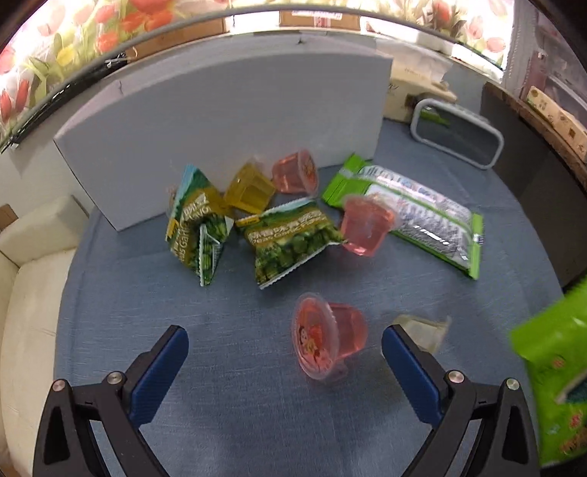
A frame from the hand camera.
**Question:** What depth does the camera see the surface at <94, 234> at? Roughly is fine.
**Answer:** 19 centimetres

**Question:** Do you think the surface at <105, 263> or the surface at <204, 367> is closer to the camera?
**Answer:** The surface at <204, 367>

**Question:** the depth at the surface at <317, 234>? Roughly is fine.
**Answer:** 15 centimetres

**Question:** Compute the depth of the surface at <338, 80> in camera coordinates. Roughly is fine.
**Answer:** 16 centimetres

